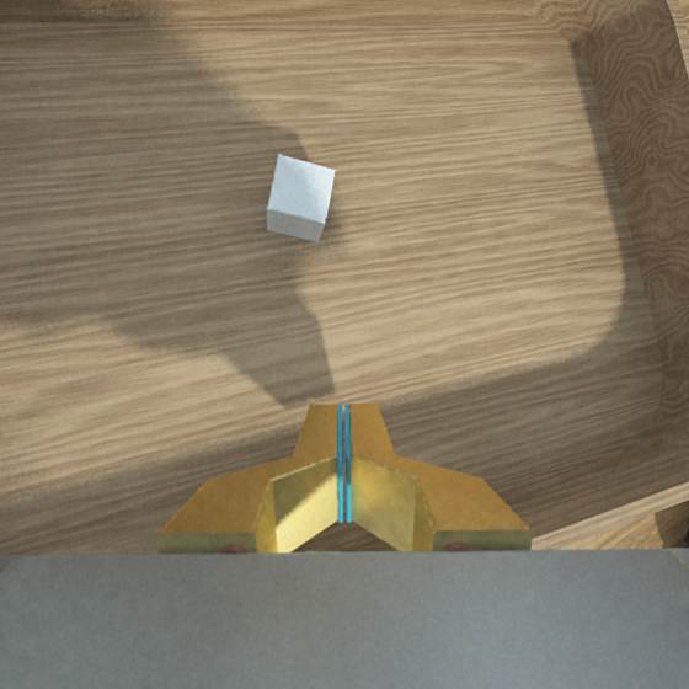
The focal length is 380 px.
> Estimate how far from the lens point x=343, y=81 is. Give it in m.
roughly 0.143m
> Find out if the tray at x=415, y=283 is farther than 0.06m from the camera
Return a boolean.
true
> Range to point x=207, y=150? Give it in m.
roughly 0.131m
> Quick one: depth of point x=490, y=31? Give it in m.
roughly 0.158m
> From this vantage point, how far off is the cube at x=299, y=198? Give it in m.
roughly 0.118m
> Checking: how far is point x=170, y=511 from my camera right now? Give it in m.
roughly 0.120m
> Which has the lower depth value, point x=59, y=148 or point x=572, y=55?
point x=59, y=148
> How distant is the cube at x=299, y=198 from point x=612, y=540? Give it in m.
roughly 0.180m
